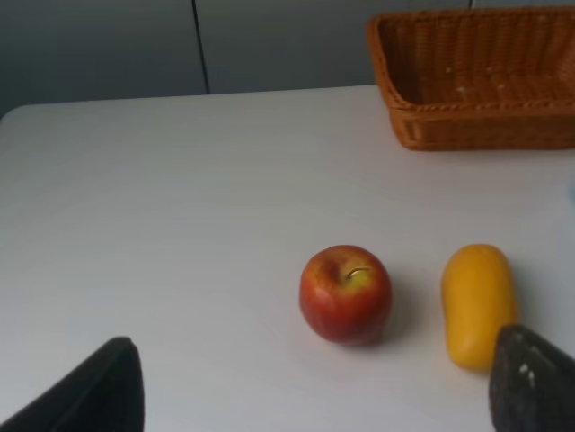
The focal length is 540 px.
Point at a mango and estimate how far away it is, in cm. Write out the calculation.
Pixel: (478, 292)
Opposite edges: (473, 244), (486, 372)
Size in the image = sqrt((486 - 473)^2 + (372 - 244)^2) = 129 px
Physical size: about 10.9 cm
Depth = focal length * physical size / size in the image = 540 * 10.9 / 129 = 45.6 cm
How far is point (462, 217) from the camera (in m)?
0.578
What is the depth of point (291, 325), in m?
0.492
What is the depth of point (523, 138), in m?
0.619
